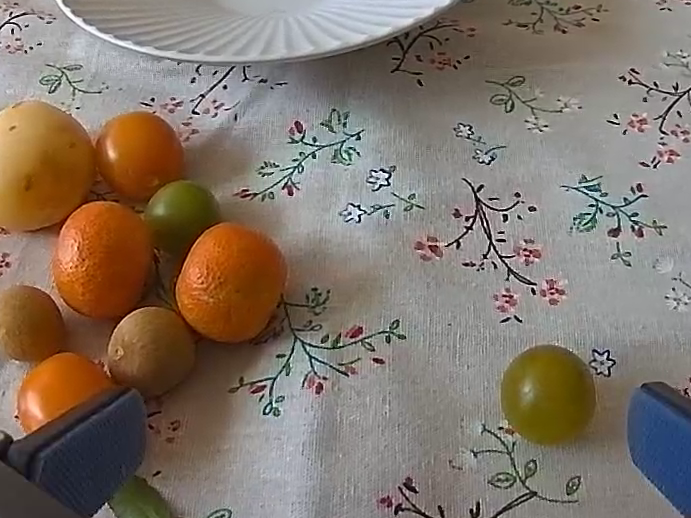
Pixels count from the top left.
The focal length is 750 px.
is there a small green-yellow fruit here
Yes
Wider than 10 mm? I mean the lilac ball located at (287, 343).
No lilac ball in this image
